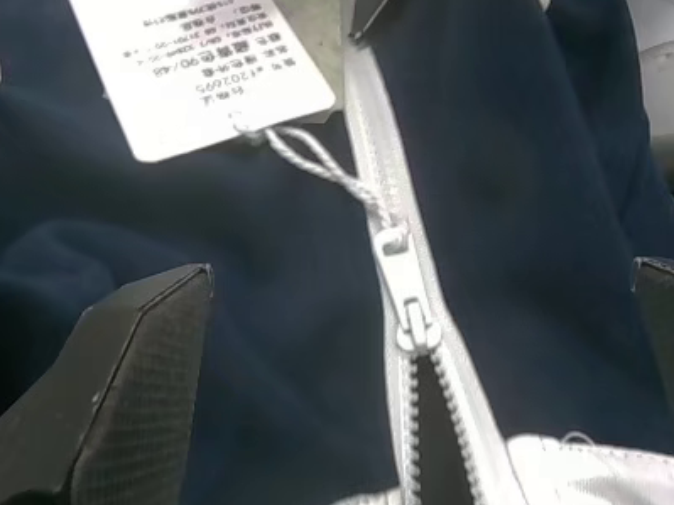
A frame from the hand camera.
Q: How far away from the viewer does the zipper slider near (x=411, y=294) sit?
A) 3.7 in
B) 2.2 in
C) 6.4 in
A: C
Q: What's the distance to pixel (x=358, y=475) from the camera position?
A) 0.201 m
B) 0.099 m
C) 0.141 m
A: C
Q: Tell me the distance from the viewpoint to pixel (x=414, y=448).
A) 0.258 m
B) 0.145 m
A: B
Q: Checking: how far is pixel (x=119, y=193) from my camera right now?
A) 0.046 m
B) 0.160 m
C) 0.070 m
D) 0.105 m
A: B
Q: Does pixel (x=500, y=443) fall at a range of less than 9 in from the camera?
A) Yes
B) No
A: A
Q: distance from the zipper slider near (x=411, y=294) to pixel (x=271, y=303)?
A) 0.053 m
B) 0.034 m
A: B
